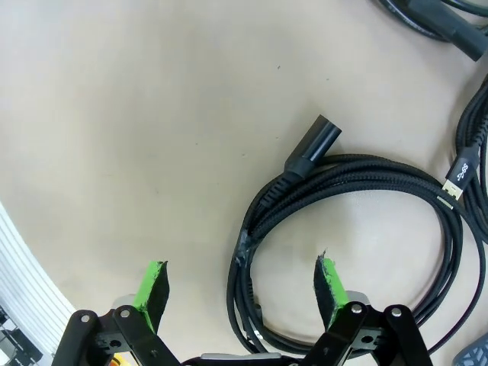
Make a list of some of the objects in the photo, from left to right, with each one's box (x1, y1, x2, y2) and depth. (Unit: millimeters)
- white ribbed strip: [0, 203, 75, 355], 434 mm
- coiled black cable: [226, 155, 486, 355], 138 mm

